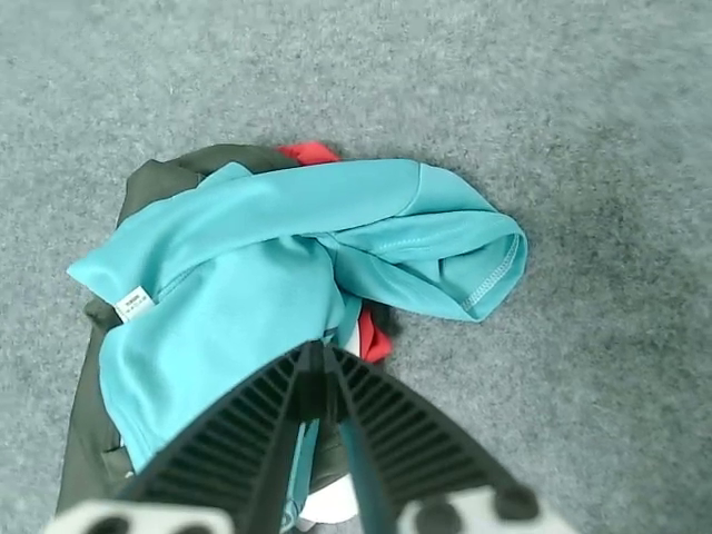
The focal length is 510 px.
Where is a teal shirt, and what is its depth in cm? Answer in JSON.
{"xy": [253, 266], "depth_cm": 23.9}
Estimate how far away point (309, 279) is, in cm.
24.5
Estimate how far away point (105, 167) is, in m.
0.358
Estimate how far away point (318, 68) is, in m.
0.337
